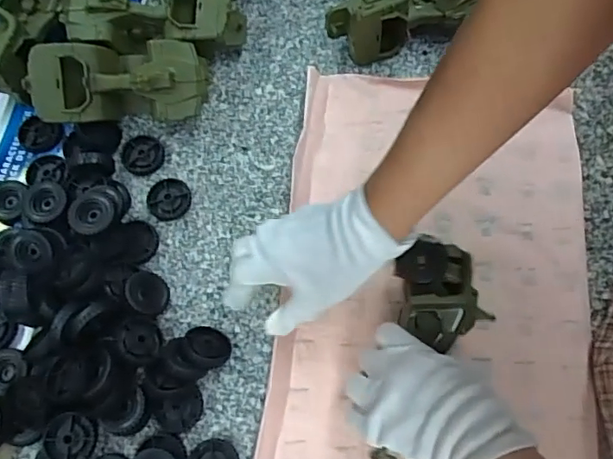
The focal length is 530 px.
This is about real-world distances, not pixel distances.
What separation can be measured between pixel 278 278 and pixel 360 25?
297 mm

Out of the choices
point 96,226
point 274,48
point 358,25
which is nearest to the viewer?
point 96,226

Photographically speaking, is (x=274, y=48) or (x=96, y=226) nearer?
(x=96, y=226)

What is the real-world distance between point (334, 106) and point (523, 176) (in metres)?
0.215

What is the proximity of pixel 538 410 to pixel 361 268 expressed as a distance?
0.226 metres

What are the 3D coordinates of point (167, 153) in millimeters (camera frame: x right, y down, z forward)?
(-152, -84, 583)

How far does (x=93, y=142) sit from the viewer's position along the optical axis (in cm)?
57.2

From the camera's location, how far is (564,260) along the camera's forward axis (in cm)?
52.6

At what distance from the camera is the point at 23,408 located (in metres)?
0.458

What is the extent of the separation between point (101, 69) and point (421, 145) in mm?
367

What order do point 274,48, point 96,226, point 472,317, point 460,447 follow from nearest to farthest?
point 460,447
point 472,317
point 96,226
point 274,48

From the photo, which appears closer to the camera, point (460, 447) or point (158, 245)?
point (460, 447)

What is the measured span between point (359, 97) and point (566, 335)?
12.62 inches

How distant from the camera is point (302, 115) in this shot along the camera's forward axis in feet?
1.955

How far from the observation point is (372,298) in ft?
1.682

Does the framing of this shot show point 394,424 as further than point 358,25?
No

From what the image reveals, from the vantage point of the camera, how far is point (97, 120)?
22.15 inches

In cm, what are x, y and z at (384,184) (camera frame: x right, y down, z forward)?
(5.5, -3.2, 37.7)

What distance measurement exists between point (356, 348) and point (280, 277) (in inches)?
5.01

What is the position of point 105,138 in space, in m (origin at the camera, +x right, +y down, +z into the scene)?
(-0.217, -0.099, 0.576)

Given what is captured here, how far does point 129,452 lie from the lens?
476 mm

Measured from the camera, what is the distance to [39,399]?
0.454m

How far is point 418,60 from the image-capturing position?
2.025 feet
